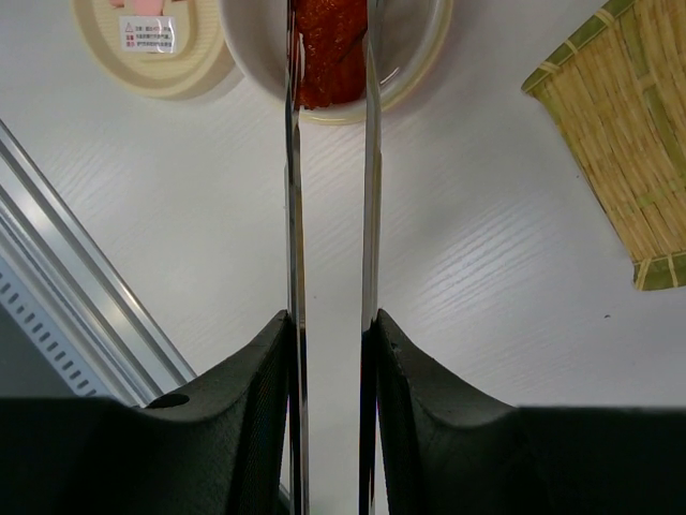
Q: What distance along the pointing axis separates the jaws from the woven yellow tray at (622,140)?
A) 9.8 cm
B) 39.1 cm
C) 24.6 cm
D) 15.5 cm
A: A
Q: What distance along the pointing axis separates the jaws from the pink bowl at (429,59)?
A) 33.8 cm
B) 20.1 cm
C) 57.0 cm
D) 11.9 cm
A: D
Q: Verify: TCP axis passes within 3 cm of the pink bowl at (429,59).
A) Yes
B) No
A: B
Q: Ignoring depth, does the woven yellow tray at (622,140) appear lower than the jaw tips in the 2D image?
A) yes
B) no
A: B
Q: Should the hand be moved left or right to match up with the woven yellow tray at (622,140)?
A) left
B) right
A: B
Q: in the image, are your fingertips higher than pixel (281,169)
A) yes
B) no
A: B
